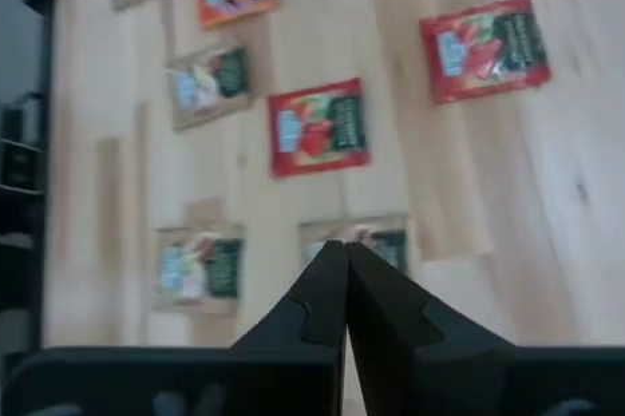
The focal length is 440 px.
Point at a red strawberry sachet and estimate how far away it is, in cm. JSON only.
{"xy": [486, 58], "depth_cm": 29.5}
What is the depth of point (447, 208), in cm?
28.6
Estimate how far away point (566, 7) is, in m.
0.290
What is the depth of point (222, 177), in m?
0.345
